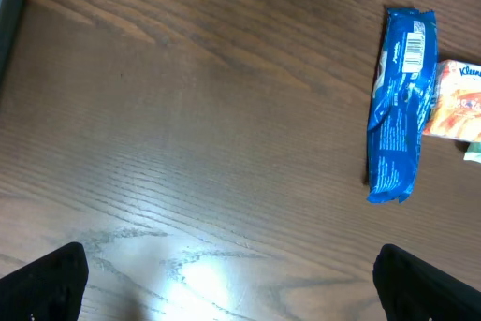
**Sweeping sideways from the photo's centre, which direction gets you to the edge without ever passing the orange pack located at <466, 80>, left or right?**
left

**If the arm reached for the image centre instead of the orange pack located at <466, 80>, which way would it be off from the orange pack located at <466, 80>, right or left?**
left

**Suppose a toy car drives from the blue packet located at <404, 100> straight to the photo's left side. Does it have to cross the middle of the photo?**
yes

